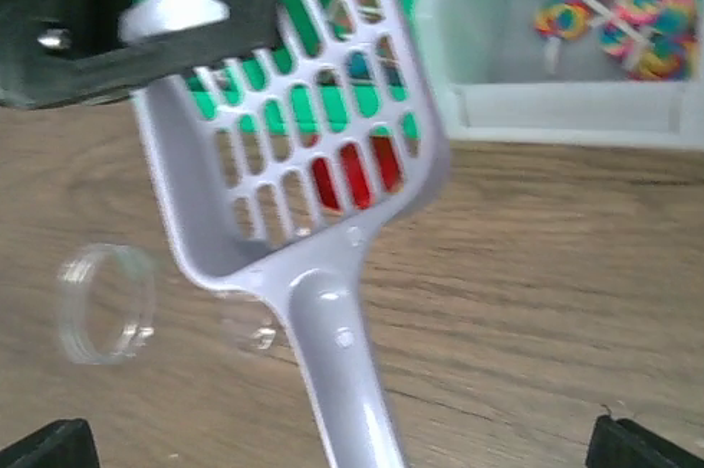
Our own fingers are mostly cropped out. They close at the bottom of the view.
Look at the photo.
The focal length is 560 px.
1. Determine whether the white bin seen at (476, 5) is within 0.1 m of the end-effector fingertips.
no
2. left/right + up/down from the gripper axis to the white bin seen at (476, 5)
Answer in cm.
6.6 right, 6.5 up
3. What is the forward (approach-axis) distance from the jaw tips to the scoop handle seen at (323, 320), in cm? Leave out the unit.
5.0
